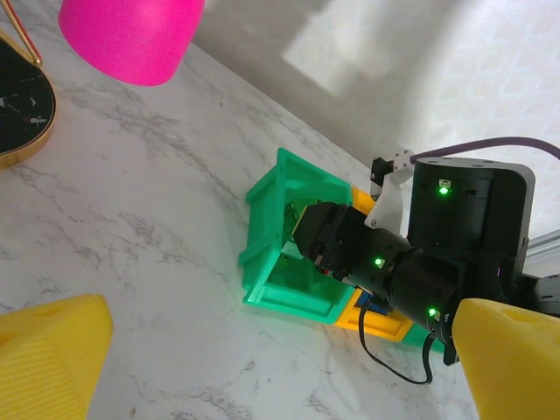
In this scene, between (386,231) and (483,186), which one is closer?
(483,186)

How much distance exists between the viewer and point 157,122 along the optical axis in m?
0.423

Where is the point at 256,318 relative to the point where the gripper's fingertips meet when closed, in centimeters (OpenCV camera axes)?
(-2.5, 9.3, 28.4)

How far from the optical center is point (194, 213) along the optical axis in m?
0.395

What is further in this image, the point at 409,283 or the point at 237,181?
the point at 237,181

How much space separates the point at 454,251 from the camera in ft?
0.709

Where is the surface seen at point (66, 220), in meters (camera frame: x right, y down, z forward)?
(-0.193, 0.011, 0.310)

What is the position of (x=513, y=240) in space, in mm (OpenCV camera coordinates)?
(137, 19, 199)

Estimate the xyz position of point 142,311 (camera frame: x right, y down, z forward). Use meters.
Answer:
(-0.125, 0.095, 0.312)

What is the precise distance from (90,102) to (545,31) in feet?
1.991

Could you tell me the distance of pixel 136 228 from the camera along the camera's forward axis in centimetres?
34.5

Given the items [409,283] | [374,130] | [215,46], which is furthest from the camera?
[374,130]

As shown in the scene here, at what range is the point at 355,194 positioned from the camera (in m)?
0.465

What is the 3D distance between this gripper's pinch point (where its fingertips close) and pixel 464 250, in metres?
0.165

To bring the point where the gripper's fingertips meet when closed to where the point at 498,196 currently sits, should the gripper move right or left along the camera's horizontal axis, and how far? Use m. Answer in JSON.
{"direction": "right", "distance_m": 0.129}

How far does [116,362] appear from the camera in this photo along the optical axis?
282mm

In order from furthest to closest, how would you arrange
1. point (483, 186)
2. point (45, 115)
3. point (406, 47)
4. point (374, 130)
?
point (374, 130) → point (406, 47) → point (45, 115) → point (483, 186)

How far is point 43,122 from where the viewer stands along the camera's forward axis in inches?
12.50

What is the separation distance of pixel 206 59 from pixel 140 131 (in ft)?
0.661

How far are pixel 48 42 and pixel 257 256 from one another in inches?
13.31

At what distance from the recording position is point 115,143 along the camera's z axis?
376 mm

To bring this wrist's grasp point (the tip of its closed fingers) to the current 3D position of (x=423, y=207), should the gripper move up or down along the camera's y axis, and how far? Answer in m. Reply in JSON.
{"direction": "up", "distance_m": 0.030}

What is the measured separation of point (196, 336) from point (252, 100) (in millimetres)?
378

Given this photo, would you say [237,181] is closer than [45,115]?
No

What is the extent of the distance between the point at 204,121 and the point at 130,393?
0.335m

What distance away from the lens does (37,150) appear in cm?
31.9

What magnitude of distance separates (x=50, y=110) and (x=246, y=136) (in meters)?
0.251
